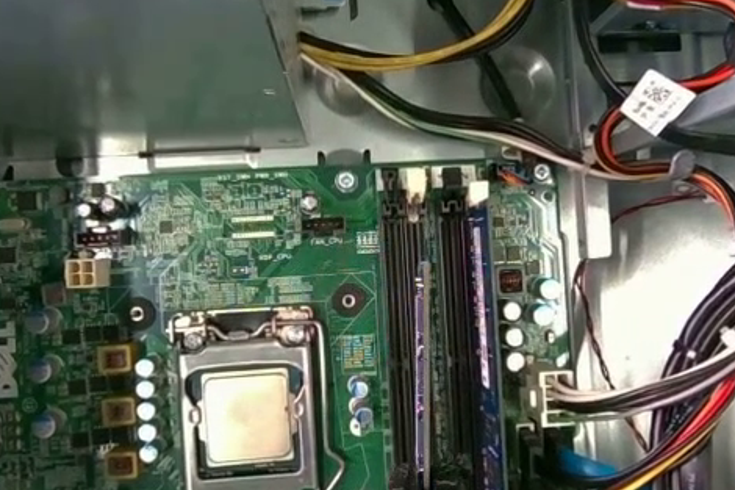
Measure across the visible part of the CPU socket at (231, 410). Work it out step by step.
Real span ≈ 4.6 cm
Opposite edges: (181, 413), (314, 407)
Apparent span = √((314 - 181)² + (413 - 407)²) = 133 px
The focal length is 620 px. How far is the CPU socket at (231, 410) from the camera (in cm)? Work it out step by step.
Distance from the camera = focal length × real span / apparent span = 620 × 4.6 / 133 = 21.4 cm
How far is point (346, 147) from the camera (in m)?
0.238
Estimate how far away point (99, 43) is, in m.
0.119
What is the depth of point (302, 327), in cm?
22.2
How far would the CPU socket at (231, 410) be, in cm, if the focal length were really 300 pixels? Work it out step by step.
Distance from the camera = focal length × real span / apparent span = 300 × 4.6 / 133 = 10.4 cm
